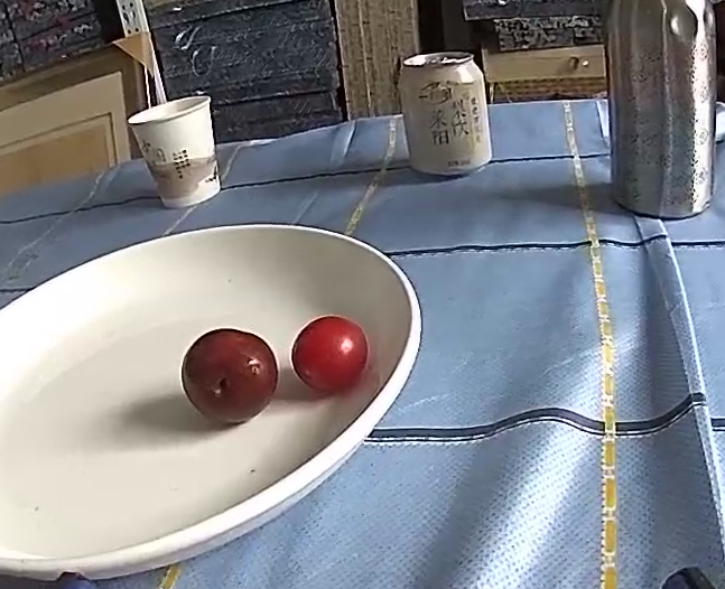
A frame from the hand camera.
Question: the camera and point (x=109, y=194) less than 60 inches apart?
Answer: yes

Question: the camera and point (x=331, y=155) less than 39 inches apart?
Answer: yes

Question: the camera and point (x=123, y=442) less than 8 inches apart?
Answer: no

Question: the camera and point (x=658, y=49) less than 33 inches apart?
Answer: yes

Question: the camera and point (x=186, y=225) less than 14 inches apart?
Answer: no

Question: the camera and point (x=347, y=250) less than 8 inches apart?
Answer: no

